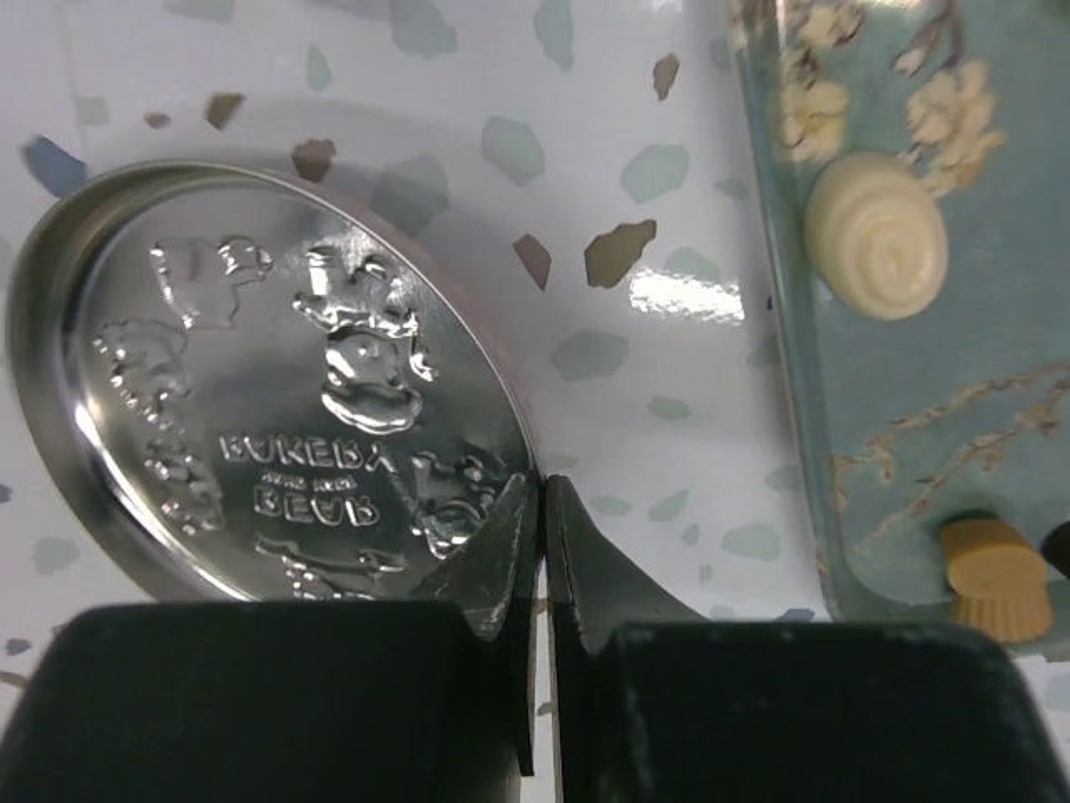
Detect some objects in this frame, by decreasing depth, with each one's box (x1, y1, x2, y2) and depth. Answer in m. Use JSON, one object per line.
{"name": "orange plastic object", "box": [940, 519, 1053, 642], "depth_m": 0.180}
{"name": "green floral tray", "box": [732, 0, 1070, 619], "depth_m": 0.171}
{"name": "cream round object", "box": [804, 152, 948, 320], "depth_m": 0.135}

